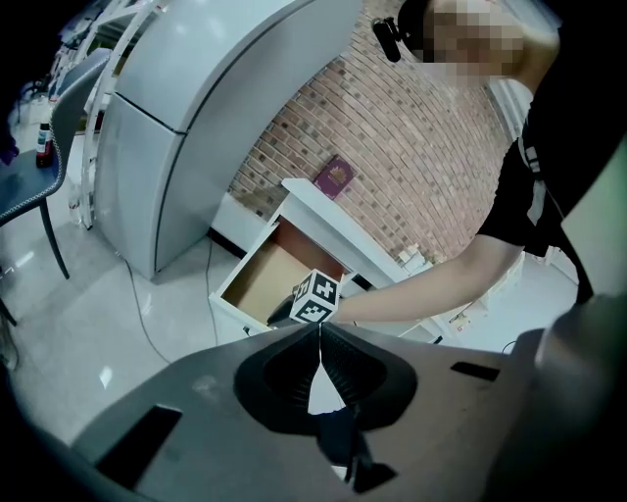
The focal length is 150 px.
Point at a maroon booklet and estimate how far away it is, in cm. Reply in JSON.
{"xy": [331, 180], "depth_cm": 79.0}
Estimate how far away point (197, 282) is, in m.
0.66
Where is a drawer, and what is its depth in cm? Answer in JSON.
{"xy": [284, 255], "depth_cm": 51.6}
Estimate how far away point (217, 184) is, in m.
0.62
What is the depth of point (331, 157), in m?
0.77
